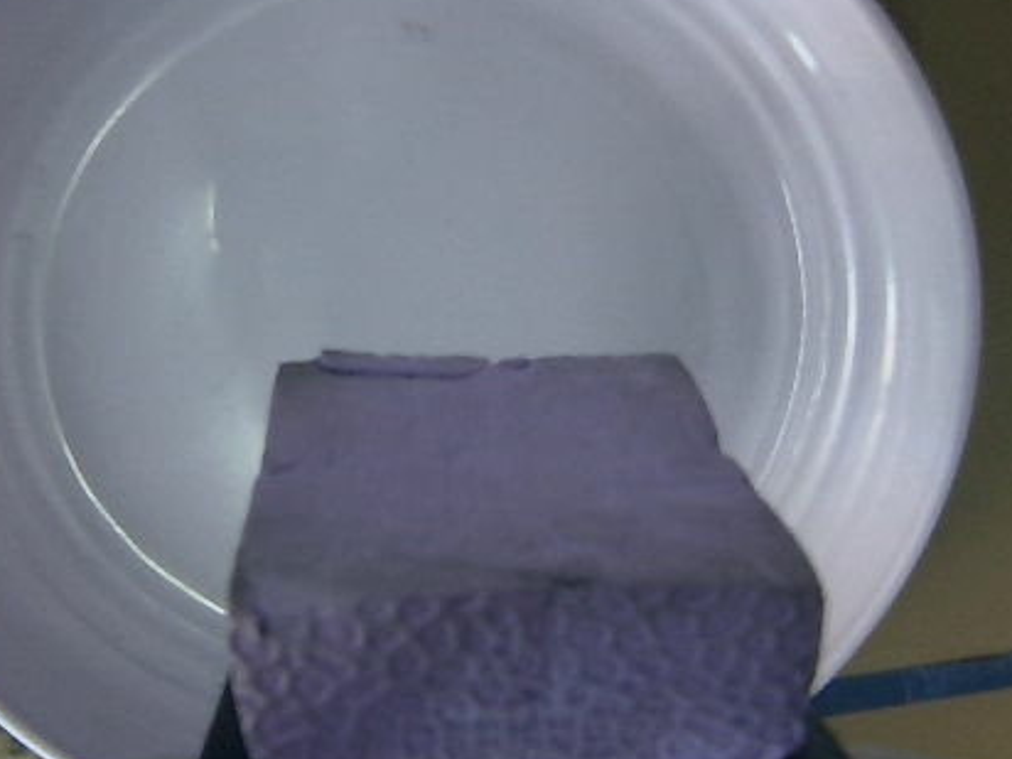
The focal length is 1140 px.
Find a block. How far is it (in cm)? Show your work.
Location: (526, 600)
Endpoints: (232, 610), (821, 610)
Apparent span = 821 - 232 = 589 px
Actual span ≈ 5.9 cm
Distance = focal length * actual span / apparent span = 1140 * 5.9 / 589 = 11.4 cm
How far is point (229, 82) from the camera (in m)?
0.20
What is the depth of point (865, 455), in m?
0.21
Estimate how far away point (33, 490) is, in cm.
21.5
